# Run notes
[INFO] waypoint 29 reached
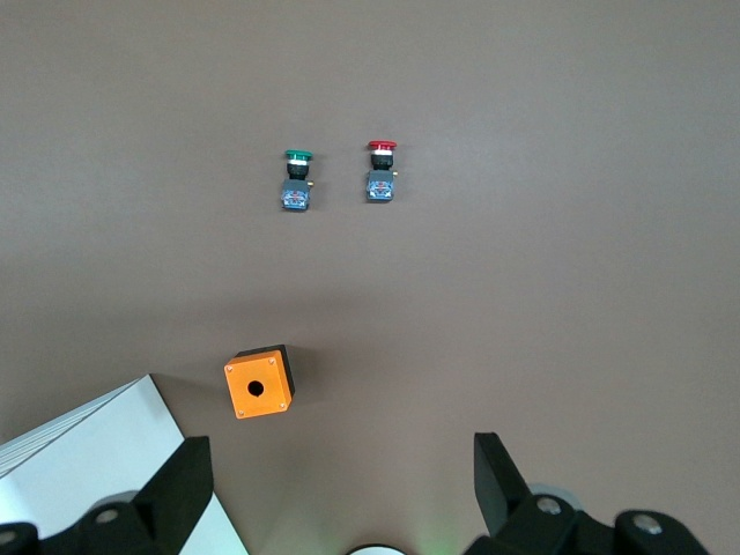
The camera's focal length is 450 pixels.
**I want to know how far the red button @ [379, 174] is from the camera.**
60.1 cm

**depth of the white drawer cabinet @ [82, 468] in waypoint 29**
47.2 cm

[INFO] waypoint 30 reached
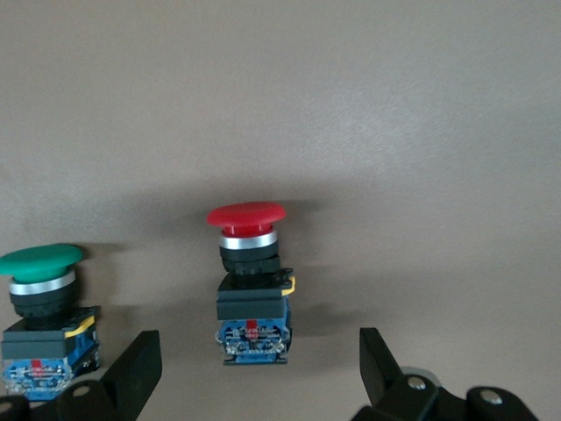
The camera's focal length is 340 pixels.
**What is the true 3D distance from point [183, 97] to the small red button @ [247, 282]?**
10.5 cm

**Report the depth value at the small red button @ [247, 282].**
17.5 cm

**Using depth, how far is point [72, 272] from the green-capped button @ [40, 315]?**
2.6 cm

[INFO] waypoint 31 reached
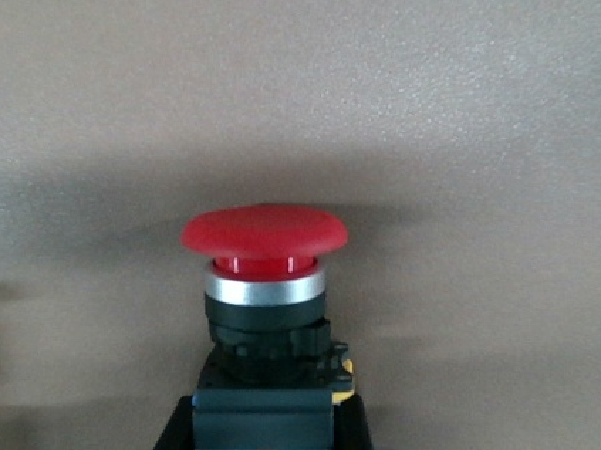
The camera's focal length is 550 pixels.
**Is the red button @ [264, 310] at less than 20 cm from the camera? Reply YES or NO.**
YES

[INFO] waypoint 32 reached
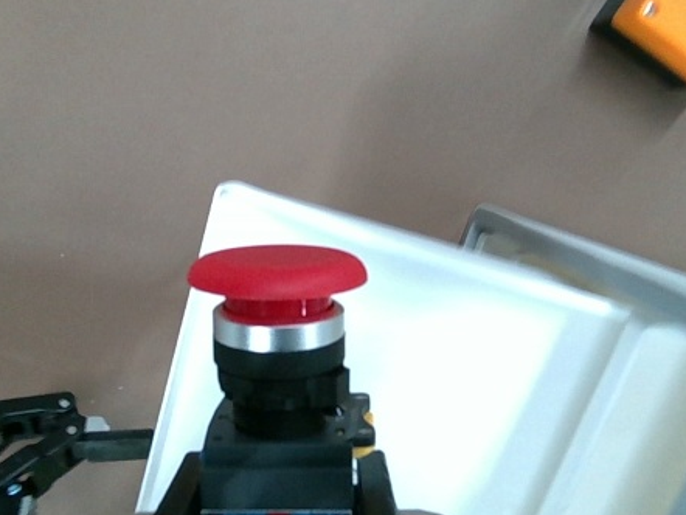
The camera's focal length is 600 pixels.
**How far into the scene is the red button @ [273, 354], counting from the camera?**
13.3 cm

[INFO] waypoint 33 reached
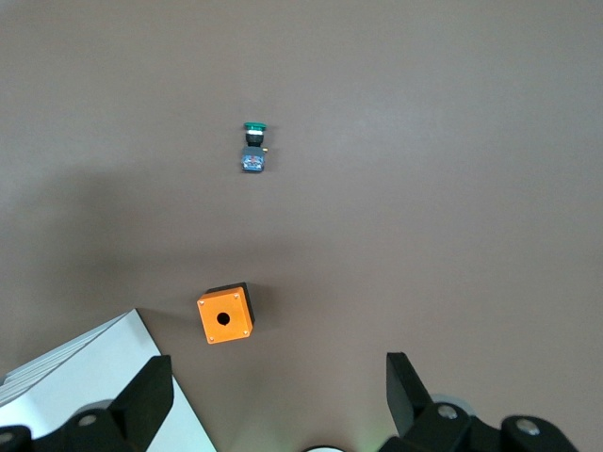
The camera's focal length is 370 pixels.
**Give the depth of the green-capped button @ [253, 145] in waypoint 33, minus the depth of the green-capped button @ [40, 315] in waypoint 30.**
42.8 cm

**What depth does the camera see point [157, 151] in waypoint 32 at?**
41.3 cm

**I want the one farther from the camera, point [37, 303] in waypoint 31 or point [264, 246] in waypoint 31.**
point [37, 303] in waypoint 31

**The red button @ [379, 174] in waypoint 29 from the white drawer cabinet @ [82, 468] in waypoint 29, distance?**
48.6 cm

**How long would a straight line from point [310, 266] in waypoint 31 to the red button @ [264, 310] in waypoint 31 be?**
1.7 cm

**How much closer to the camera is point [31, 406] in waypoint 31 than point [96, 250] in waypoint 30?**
3.4 cm

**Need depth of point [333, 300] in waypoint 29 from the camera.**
64.9 cm

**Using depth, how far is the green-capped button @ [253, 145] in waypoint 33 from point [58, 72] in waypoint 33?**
35.7 cm

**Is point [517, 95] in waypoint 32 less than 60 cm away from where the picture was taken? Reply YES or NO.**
YES

